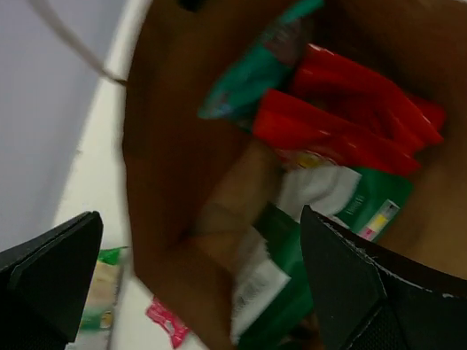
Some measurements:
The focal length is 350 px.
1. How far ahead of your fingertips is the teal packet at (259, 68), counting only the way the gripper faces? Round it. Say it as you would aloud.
eighteen centimetres
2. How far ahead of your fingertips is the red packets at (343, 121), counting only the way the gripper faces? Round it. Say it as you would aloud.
thirteen centimetres
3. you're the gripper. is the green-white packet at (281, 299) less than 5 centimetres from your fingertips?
nope
